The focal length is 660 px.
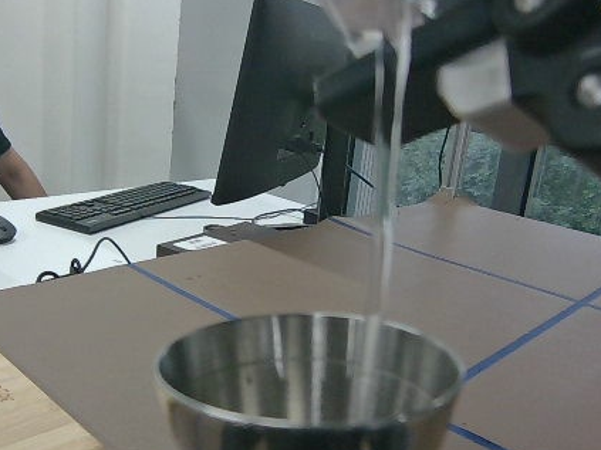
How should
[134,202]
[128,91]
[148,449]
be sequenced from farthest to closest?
[128,91] → [134,202] → [148,449]

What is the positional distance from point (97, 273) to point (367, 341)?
545 millimetres

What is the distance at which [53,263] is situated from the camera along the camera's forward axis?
3.439ft

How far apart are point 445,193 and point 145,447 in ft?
3.36

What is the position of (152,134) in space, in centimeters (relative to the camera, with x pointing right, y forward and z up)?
(-56.3, 248.1, 34.7)

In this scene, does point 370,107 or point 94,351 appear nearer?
point 370,107

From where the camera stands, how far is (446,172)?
1.38m

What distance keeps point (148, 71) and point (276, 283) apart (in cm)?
185.4

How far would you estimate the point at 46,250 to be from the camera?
1.10m

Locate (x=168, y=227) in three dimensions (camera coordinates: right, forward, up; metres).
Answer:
(-0.268, 1.323, -0.006)

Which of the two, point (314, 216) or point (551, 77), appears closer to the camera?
point (551, 77)

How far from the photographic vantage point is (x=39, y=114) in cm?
271.2

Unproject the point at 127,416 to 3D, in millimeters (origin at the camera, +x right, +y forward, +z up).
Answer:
(-128, 479, -142)

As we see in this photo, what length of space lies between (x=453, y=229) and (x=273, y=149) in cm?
33.3

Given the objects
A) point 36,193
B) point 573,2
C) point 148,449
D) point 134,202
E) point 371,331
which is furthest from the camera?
point 36,193

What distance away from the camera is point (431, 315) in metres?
0.75

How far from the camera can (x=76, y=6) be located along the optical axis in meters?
2.44

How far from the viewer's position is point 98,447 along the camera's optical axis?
413 mm

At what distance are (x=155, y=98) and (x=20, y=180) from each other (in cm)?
88.9

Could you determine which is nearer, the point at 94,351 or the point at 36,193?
the point at 94,351

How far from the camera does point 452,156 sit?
136.2 cm

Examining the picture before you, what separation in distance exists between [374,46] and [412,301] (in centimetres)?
63.7

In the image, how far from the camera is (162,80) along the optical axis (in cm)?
241.0
